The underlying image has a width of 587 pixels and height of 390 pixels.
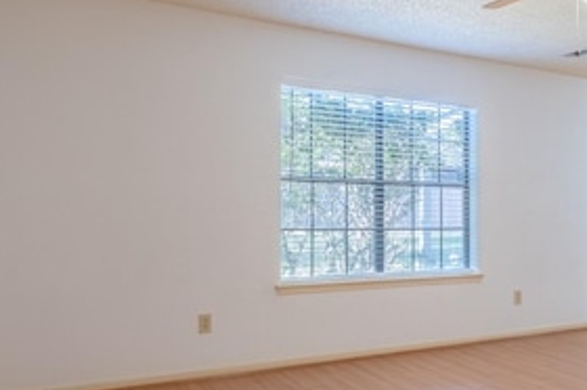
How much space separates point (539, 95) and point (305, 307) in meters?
2.94

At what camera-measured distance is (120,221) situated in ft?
13.7

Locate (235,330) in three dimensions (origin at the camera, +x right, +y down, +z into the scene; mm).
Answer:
(-375, 933, 4414)

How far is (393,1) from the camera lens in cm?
399

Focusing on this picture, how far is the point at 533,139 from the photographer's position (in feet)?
18.4

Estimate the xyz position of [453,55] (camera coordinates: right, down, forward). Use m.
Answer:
(1.33, -1.13, 5.25)

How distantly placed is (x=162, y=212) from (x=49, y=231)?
65 centimetres

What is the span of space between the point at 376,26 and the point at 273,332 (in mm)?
2240

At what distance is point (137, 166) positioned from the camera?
13.9ft

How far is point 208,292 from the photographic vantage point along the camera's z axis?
4360 mm

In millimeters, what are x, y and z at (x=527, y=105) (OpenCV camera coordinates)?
(2099, -798, 5587)

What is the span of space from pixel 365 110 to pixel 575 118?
2.25 meters

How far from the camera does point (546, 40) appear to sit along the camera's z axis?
4.69 meters

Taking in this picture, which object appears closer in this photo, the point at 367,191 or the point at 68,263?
the point at 68,263

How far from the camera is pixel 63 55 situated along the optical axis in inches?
164

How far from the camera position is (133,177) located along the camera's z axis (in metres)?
4.23

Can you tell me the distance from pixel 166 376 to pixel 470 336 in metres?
2.50

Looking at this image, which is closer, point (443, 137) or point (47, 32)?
point (47, 32)

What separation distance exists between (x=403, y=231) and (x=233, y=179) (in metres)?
1.45

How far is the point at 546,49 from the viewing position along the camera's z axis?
4.93 metres
